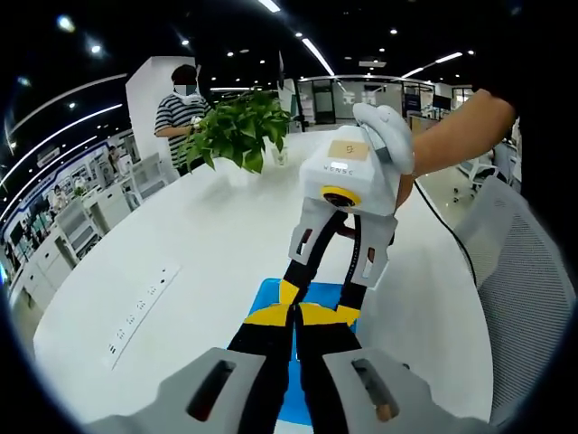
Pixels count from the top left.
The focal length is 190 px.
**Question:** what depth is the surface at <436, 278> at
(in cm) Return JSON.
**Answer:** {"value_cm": 24.2}

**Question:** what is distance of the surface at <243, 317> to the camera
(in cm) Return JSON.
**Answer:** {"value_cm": 24.6}

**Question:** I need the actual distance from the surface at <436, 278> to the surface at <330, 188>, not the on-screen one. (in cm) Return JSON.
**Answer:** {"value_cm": 27.7}

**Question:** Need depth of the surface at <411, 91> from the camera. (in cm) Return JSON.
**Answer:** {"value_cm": 425.2}

